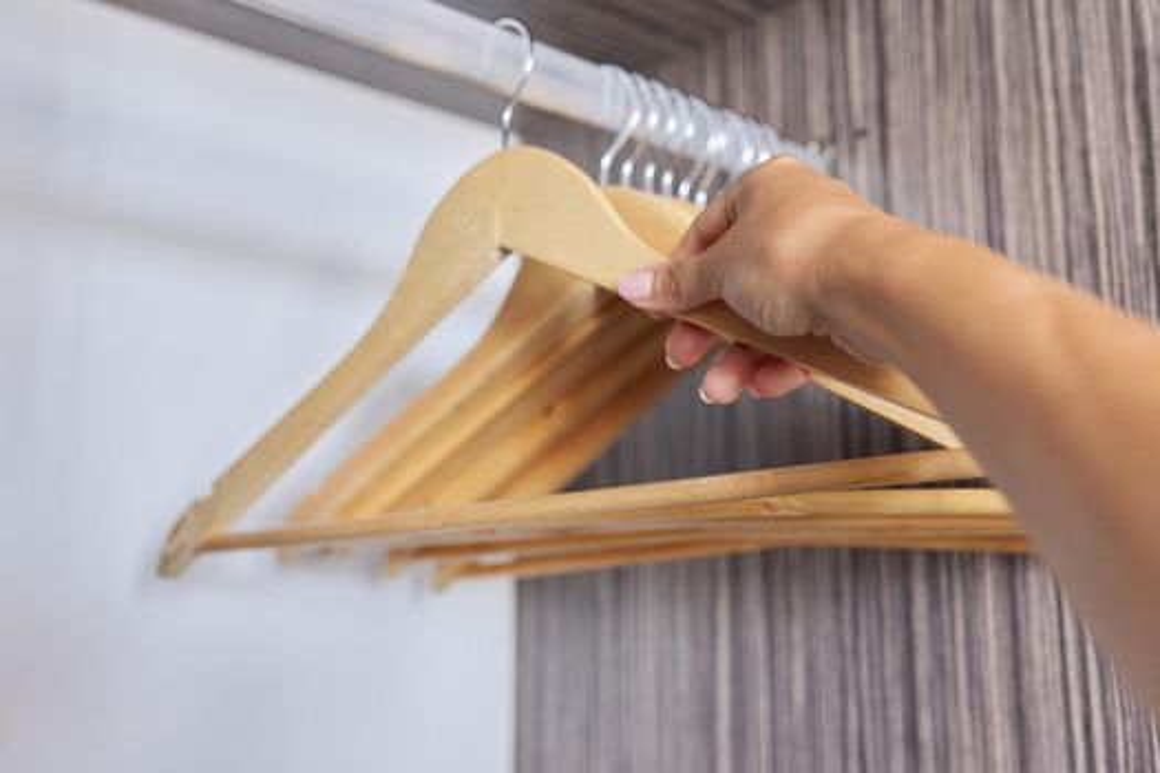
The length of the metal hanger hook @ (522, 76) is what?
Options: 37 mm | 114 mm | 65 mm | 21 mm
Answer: 65 mm
